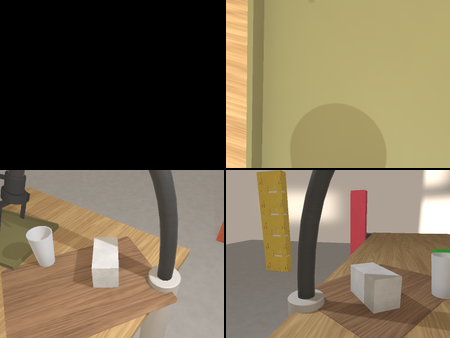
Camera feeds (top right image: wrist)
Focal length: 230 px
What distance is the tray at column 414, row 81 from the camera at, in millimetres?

Approx. 173 millimetres.

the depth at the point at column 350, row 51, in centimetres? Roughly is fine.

Approx. 19 centimetres.

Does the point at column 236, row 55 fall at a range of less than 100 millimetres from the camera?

No.

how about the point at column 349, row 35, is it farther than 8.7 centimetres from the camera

Yes.

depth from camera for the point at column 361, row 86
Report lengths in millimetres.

Approx. 186 millimetres.

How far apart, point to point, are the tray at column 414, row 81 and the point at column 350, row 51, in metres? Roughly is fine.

Approx. 0.06 metres.

